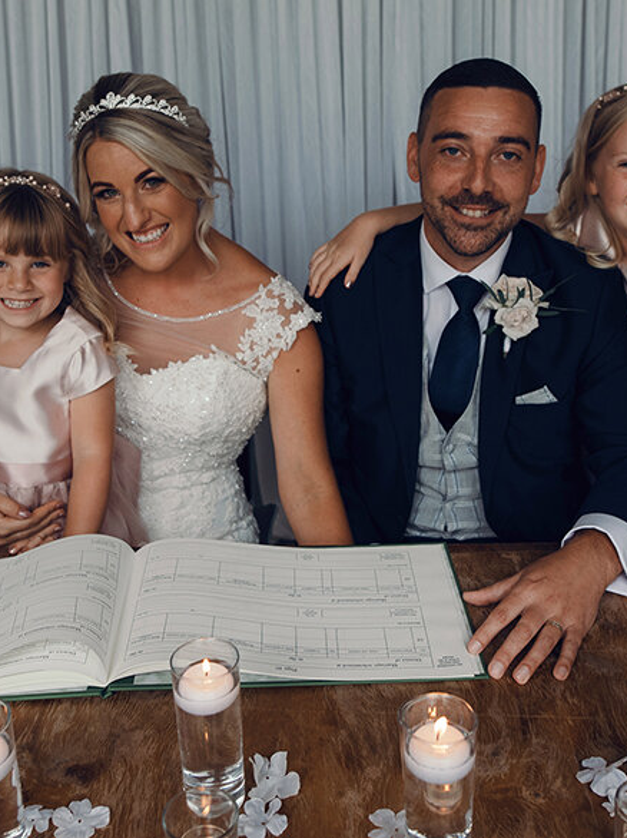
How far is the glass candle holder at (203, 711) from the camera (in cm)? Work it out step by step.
Endpoints: (203, 638), (211, 790)
Actual size ≈ 16.6 cm
Apparent size = √((211 − 203)² + (790 − 638)²) = 152 px
Focal length ≈ 930 px
Distance from the camera = focal length × actual size ÷ apparent size = 930 × 16.6 ÷ 152 = 101.6 cm
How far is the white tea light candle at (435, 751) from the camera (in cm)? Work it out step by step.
Endpoints: (404, 754), (474, 754)
Actual size ≈ 6.9 cm
Apparent size = 474 − 404 = 70 px
Distance from the camera = focal length × actual size ÷ apparent size = 930 × 6.9 ÷ 70 = 91.7 cm
